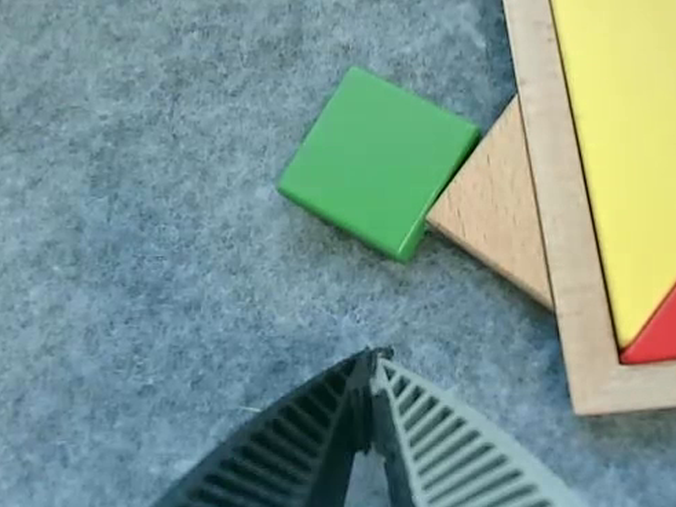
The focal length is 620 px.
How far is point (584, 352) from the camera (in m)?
0.127
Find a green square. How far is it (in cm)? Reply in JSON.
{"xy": [377, 163], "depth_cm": 14.5}
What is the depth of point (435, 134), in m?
0.143
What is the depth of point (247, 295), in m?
0.160
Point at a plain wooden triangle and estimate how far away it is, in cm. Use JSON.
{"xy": [497, 207], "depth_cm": 13.8}
